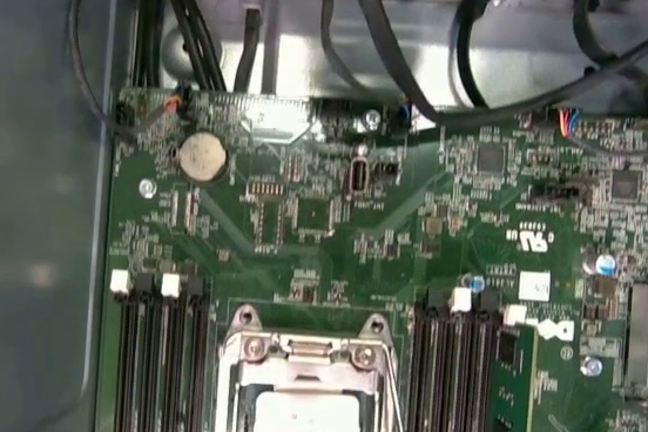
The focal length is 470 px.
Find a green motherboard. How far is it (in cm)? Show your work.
Position in the image: (323, 213)
Edges: (103, 310), (628, 321)
Size in pixels = sqrt((628 - 103)^2 + (321 - 310)^2) = 525 px
True size: about 22.4 cm
Distance from the camera = focal length * true size / size in pixels = 470 * 22.4 / 525 = 20.1 cm
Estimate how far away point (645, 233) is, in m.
0.197
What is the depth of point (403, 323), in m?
0.198
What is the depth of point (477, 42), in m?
0.211
